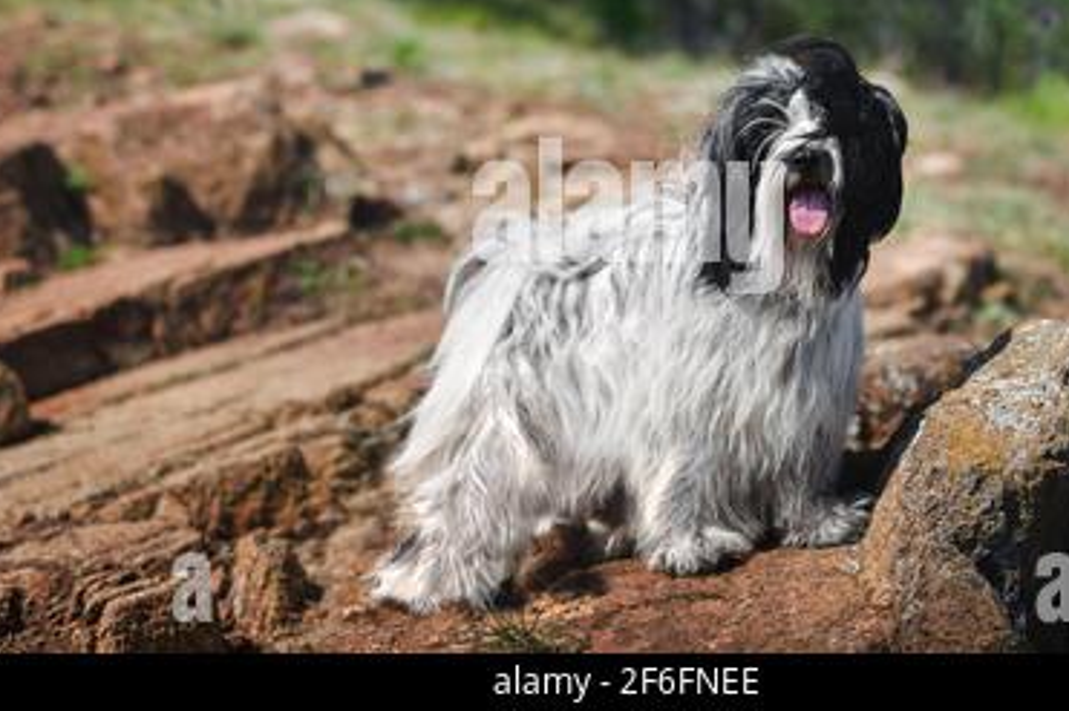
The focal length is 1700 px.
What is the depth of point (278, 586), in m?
5.78
